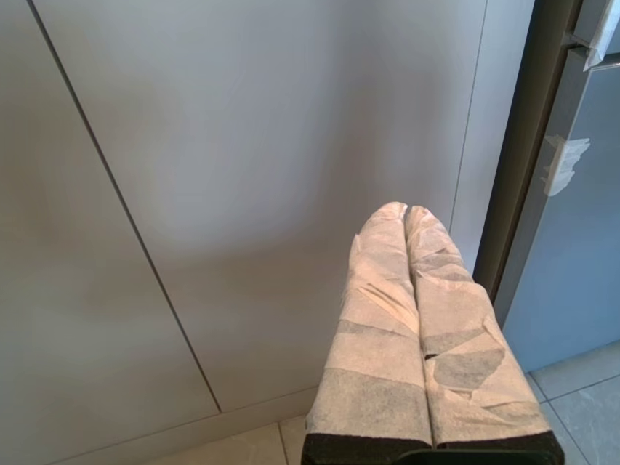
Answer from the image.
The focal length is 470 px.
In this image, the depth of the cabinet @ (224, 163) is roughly 57 centimeters.
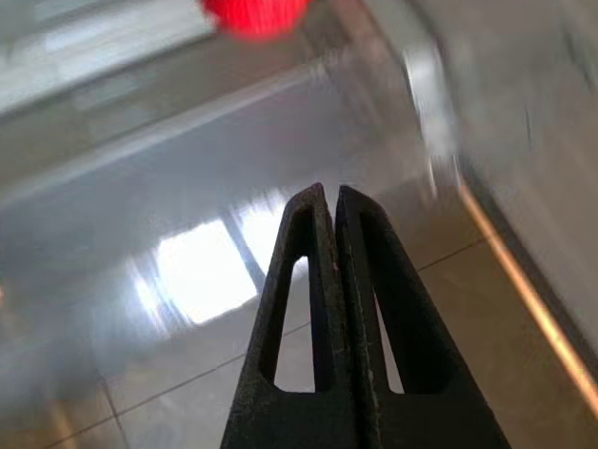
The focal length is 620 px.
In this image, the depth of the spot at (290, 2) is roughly 36 centimeters.
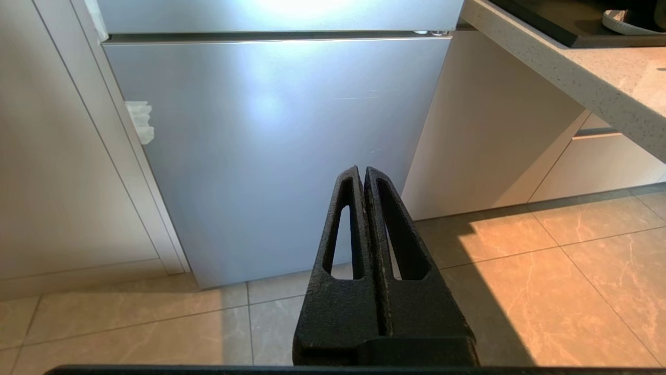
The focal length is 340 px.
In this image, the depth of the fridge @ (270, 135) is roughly 70 centimeters.
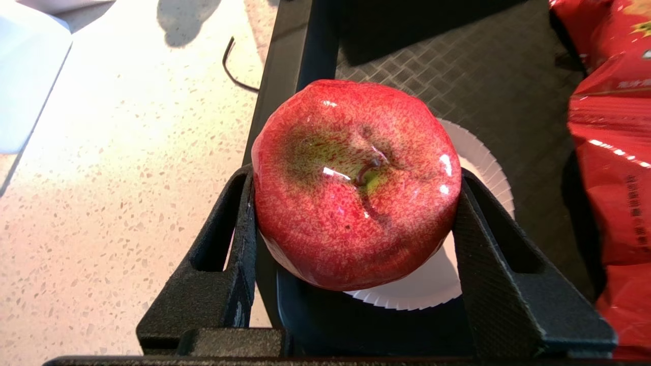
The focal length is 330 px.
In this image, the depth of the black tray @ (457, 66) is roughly 19 centimeters.
